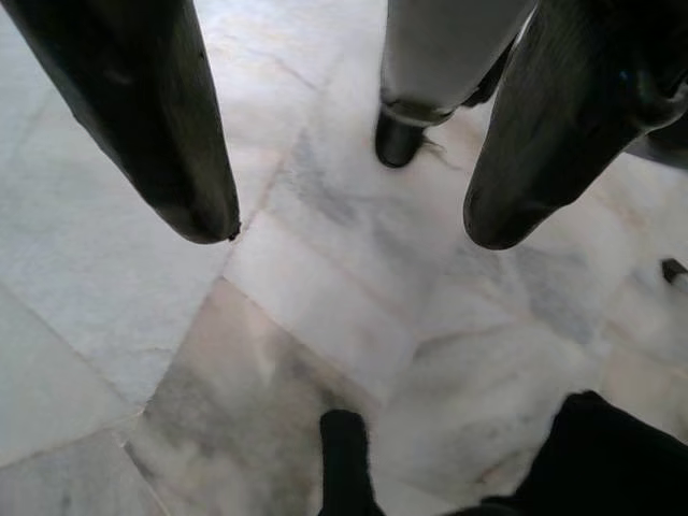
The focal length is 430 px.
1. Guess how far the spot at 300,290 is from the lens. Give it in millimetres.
610
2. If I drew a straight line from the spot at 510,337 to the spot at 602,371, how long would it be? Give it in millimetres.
159
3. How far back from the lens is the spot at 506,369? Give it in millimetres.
636
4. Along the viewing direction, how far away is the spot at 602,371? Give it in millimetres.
649
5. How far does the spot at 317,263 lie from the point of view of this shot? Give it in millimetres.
611
